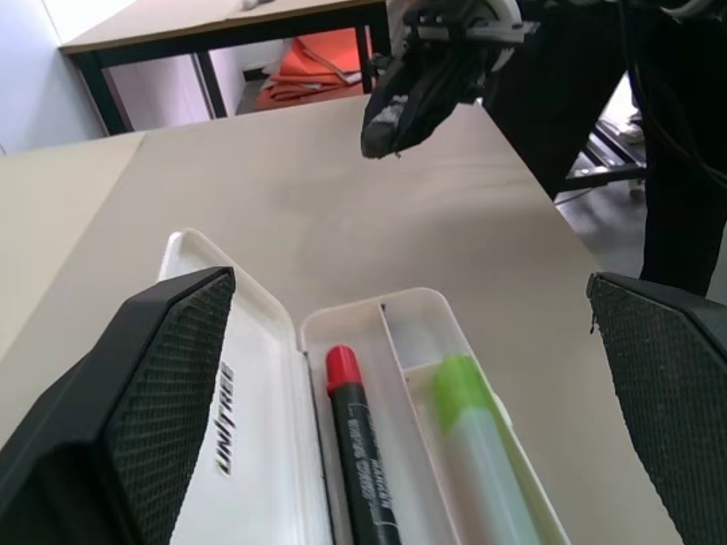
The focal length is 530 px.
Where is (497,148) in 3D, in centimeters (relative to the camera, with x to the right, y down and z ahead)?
(12.6, -11.7, 49.4)

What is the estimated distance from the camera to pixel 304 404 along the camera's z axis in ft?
0.844

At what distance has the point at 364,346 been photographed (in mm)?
296

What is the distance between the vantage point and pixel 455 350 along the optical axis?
28.1cm

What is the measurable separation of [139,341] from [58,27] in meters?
1.197

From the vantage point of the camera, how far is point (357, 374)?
27.0 centimetres

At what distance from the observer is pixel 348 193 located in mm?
459

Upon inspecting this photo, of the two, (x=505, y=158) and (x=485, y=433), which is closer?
(x=485, y=433)

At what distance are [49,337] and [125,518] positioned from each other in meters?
0.353

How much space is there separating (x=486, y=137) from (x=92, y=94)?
921 mm

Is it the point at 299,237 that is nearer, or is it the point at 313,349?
the point at 313,349

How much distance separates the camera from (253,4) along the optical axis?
1100mm

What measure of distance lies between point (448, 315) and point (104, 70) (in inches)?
41.80

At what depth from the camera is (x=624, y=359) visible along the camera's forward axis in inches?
3.52

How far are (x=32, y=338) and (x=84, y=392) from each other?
0.361 meters

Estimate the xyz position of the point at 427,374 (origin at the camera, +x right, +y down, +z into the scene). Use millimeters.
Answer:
(32, 51, 268)

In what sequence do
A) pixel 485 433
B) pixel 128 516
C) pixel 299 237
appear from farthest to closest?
1. pixel 299 237
2. pixel 485 433
3. pixel 128 516

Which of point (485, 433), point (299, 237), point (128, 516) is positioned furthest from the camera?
point (299, 237)

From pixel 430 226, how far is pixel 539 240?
0.080 m

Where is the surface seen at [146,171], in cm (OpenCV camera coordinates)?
(-23.5, -11.0, 57.4)

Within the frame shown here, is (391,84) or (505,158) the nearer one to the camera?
(391,84)

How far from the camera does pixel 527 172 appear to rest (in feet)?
1.470

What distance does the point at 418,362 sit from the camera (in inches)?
11.24
